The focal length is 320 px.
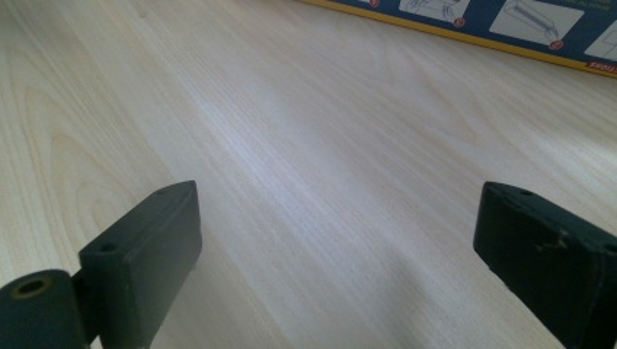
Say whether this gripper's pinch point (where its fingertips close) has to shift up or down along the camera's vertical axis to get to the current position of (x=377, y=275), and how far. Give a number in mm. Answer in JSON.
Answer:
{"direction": "down", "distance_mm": 36}

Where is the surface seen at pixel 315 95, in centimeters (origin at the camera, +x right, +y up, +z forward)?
(0.4, 4.4, 17.7)

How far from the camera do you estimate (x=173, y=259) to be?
0.258 feet

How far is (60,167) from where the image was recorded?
0.158m

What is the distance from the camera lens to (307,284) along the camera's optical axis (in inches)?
5.17

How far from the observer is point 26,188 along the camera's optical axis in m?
0.154

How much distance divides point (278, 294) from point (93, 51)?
18.7cm

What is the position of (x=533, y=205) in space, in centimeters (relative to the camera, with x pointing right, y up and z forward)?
(5.4, -0.8, 7.6)

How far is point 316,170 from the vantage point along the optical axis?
0.155 meters

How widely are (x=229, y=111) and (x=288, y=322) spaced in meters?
0.111

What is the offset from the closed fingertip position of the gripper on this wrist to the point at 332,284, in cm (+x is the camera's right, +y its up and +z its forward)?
(0.1, -3.9, 1.9)

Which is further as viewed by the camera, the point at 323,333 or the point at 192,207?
the point at 323,333

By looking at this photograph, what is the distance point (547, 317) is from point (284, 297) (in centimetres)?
8.9

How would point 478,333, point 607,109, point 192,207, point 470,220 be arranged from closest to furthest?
point 192,207
point 478,333
point 470,220
point 607,109

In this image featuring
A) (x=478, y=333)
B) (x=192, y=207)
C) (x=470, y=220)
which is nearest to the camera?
(x=192, y=207)

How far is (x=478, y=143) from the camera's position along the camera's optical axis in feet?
0.528

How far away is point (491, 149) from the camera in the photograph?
0.159 metres

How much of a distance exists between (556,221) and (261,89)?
0.150 meters

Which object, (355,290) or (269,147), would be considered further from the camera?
(269,147)

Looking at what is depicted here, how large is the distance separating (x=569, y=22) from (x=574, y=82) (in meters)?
0.032

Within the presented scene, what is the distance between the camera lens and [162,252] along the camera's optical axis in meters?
0.072

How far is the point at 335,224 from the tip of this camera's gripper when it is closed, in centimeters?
3.5

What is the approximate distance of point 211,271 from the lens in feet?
0.441

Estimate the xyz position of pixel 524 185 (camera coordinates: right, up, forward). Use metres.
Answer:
(0.103, -0.005, 0.149)

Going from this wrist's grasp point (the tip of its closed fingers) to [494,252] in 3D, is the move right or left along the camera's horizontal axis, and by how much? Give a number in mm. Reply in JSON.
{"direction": "right", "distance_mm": 42}

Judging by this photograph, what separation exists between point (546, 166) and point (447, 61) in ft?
0.260

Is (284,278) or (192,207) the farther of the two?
(284,278)
